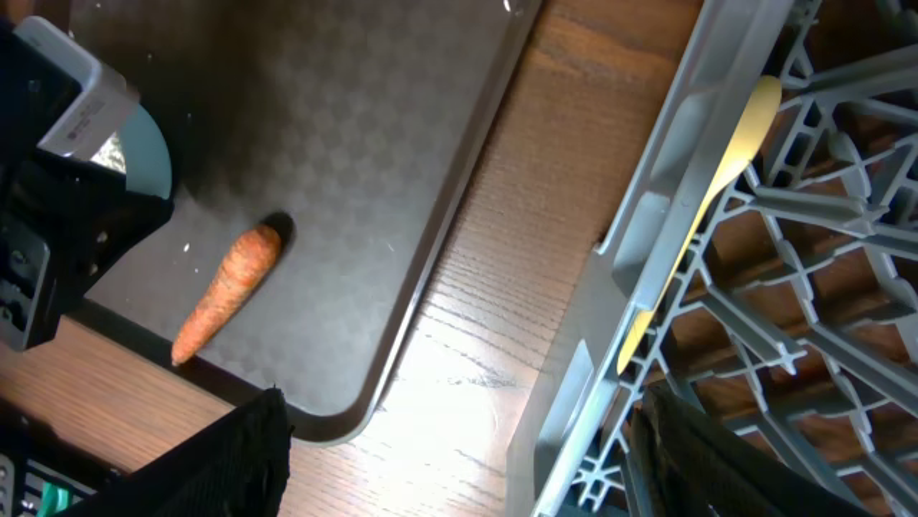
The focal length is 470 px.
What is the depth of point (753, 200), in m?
0.221
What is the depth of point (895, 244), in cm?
20.0
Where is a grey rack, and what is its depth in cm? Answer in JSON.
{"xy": [568, 461], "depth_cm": 18.1}
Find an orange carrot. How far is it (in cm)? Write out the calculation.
Location: (250, 259)
Edges: (209, 285), (237, 308)
Apparent span = √((237 - 209)² + (308 - 285)²) = 36 px
Real span ≈ 2.2 cm
Depth = focal length · real span / apparent span = 470 · 2.2 / 36 = 28.7 cm
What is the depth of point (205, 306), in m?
0.295
